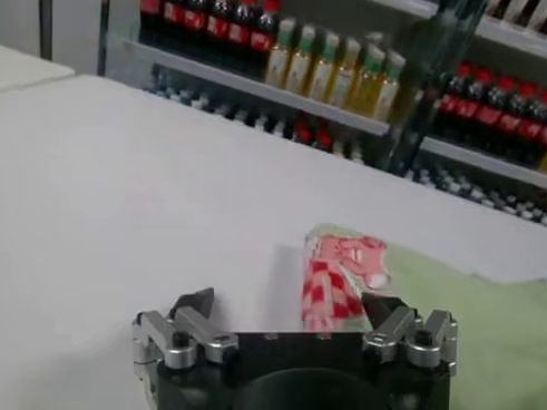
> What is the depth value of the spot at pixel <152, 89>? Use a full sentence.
From the lens, the spot at pixel <152, 89> is about 1.324 metres away.
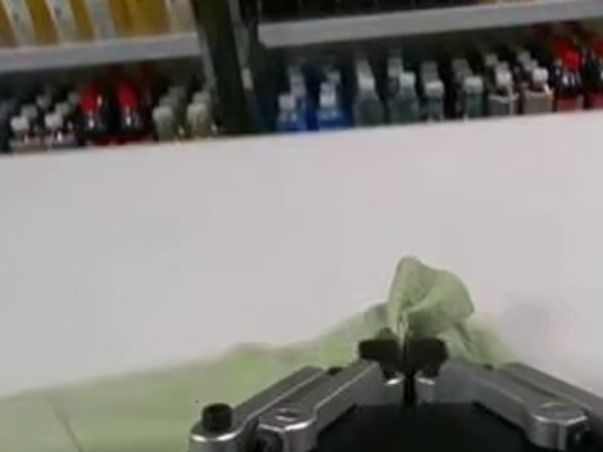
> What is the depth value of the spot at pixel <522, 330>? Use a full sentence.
From the lens, the spot at pixel <522, 330> is about 0.305 metres away.
